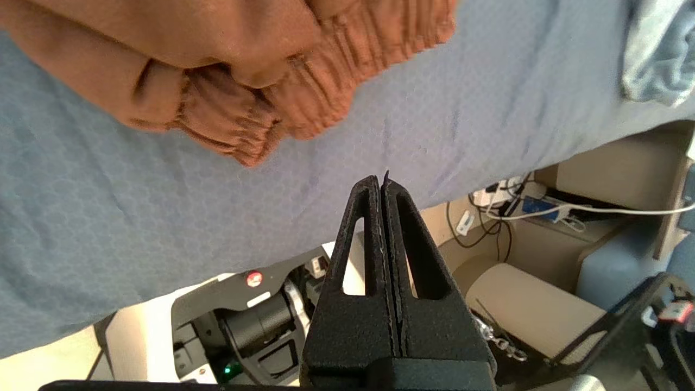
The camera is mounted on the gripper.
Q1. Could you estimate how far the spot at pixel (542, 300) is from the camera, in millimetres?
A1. 1086

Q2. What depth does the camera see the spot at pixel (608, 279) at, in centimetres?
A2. 112.6

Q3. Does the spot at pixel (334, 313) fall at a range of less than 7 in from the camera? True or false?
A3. True

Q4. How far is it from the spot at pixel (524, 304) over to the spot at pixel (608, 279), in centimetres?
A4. 29.8

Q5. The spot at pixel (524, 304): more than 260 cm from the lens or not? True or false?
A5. False

